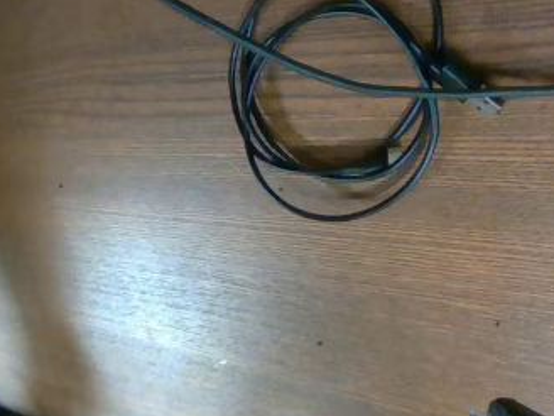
(1) Give me the range from the camera to pixel (510, 317). I need it in inches. Reply in plain English.
Solution: From the viewpoint of this photo, pixel (510, 317) is 10.9 in away.
(2) What is the depth value of pixel (48, 110)? I need it in inches. Reply in plain English.
Solution: Pixel (48, 110) lies at roughly 14.9 in from the camera.
(3) Can you tell me which is farther away, pixel (105, 276) or pixel (372, 104)? Reply in plain English.
Solution: Of pixel (105, 276) and pixel (372, 104), the one farther from the camera is pixel (105, 276).
(4) Would pixel (465, 237) be more than 7 in from the camera in this shot? (yes/no)
Solution: Yes.
(5) How far into the scene is pixel (10, 137), counting from the camera? I need it in inches. Reply in plain English.
Solution: Judging by eye, pixel (10, 137) is 16.1 in from the camera.
